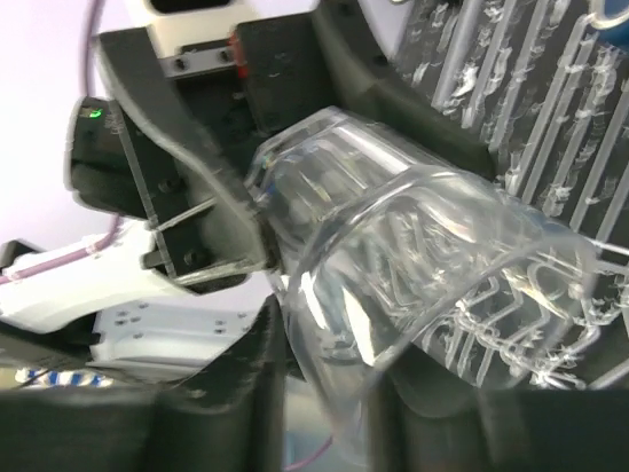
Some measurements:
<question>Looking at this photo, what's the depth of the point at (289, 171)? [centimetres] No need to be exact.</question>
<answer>13 cm.</answer>
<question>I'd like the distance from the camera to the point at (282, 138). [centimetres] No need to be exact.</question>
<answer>14 cm.</answer>
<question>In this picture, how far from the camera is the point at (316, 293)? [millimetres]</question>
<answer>109 mm.</answer>
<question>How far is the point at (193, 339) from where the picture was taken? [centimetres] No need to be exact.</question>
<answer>50 cm.</answer>
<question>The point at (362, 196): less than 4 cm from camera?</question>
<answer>No.</answer>
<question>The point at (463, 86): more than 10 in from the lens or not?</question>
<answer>Yes.</answer>
